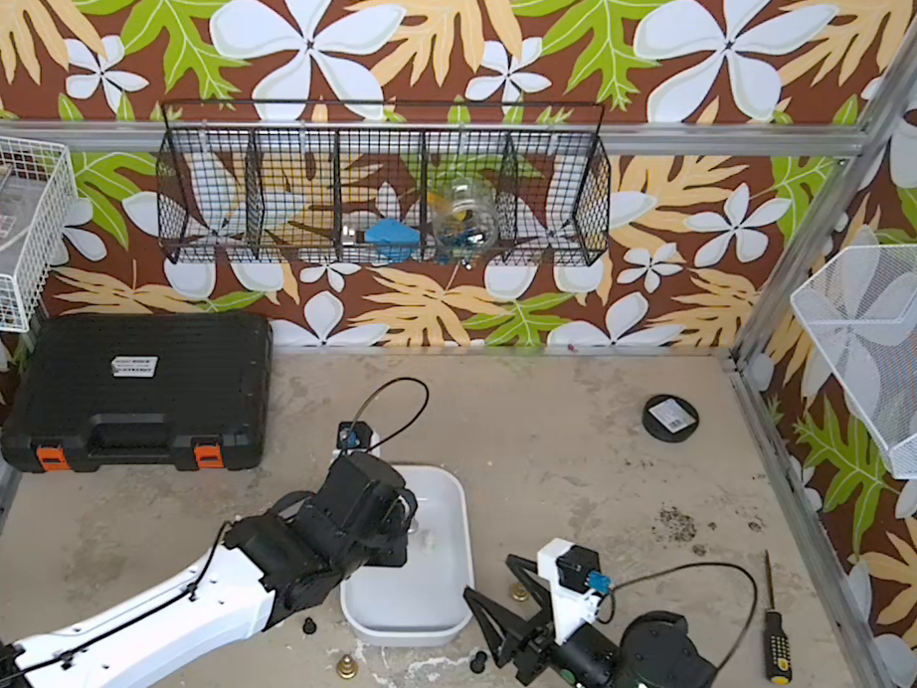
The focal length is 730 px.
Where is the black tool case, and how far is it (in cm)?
(87, 391), 110.7 cm
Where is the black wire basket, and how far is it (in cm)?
(307, 180), 101.0 cm
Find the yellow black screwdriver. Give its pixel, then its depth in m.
(775, 641), 0.892 m
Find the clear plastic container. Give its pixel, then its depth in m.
(465, 218), 1.000 m
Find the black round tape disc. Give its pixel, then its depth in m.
(668, 417), 1.127 m
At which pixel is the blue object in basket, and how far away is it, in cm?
(392, 238), 95.9 cm
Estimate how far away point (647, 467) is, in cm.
108.8
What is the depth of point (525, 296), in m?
1.190
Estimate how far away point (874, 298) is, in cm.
96.3
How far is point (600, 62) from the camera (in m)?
0.890
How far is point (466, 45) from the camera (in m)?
0.877
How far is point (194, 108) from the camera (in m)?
0.940
